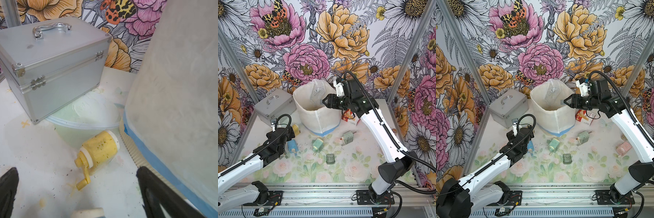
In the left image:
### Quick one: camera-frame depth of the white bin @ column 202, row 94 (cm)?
The white bin @ column 202, row 94 sits about 14.8 cm away.

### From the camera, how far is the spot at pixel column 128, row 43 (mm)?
474 mm.

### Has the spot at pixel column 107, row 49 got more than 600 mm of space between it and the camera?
No.

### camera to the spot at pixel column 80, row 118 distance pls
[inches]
The depth is 13.5 in.

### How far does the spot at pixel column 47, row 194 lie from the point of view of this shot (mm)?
221 mm or so.

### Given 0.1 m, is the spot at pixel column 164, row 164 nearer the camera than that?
No.

